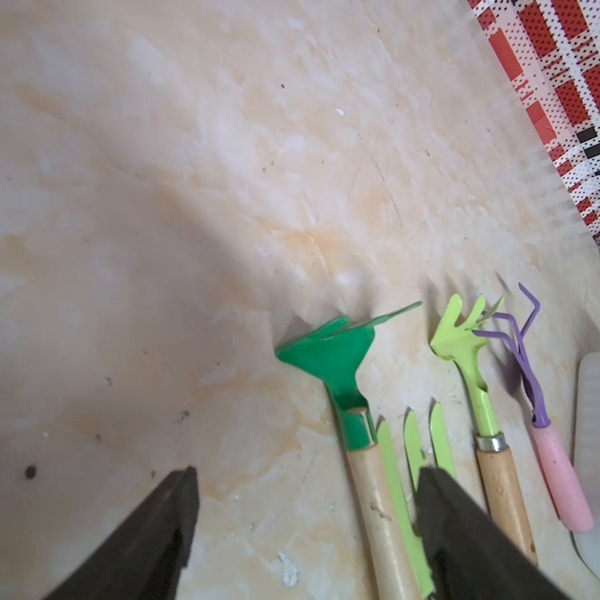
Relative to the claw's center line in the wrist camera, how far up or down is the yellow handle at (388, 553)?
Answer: Down by 8.9 centimetres
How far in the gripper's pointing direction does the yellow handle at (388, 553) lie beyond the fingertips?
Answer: 3.1 centimetres
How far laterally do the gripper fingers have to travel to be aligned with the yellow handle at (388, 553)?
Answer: Right by 4.0 centimetres
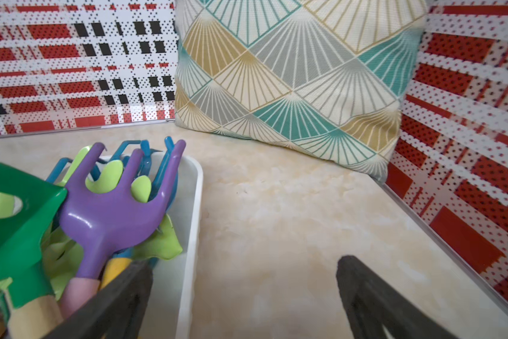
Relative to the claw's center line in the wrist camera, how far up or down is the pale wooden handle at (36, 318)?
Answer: Down by 1.8 centimetres
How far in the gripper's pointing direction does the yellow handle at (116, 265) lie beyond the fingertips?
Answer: 3.0 centimetres
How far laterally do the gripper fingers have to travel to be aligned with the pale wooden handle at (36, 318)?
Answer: Left by 9.9 centimetres
